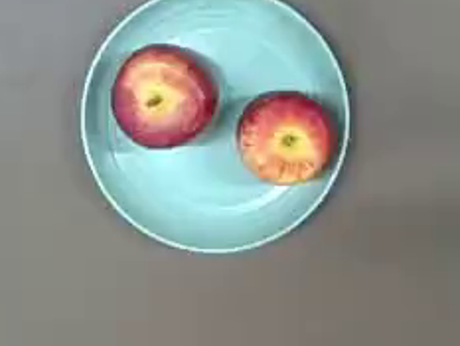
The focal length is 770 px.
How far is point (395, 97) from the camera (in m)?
0.586
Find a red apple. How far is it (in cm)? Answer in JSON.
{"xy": [164, 95], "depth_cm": 52.5}
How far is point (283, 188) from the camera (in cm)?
58.4
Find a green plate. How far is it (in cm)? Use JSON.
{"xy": [192, 194], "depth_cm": 59.3}
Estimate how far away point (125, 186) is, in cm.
58.9
